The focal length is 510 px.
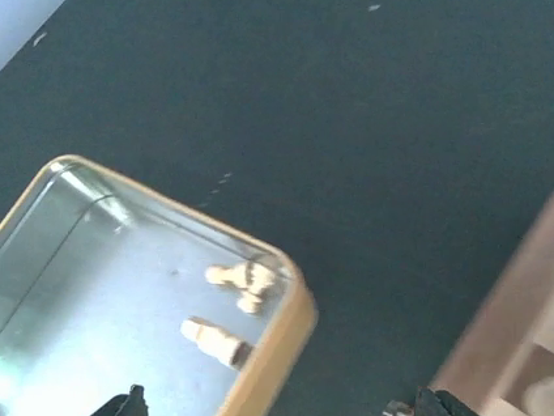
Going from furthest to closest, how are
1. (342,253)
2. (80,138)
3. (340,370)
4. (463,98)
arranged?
1. (80,138)
2. (463,98)
3. (342,253)
4. (340,370)

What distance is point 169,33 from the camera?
428 mm

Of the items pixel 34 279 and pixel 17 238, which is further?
pixel 34 279

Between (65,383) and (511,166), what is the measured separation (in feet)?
0.968

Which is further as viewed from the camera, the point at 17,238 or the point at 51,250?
the point at 51,250

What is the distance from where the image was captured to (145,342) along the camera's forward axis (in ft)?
0.989

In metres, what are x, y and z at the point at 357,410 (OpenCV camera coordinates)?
(0.042, 0.104, 0.258)

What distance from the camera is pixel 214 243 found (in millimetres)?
321

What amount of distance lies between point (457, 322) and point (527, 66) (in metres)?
0.174

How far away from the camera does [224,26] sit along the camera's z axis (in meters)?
0.415

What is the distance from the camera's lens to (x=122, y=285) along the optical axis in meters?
0.323

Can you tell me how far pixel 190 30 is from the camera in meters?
0.423

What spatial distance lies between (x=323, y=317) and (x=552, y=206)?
131 mm

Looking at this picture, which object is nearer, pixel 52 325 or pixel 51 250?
pixel 52 325

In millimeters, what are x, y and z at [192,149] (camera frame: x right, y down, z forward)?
(-60, -41, 365)

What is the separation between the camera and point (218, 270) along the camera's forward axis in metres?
0.302

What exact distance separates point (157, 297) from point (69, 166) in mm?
99

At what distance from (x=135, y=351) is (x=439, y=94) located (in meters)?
0.250

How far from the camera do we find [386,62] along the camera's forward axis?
1.178ft

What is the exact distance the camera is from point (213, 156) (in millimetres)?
357

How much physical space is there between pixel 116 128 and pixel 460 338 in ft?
0.931

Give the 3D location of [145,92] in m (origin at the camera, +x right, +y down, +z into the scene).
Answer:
(-0.103, -0.090, 0.403)

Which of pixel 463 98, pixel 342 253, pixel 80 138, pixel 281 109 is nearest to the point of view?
pixel 342 253
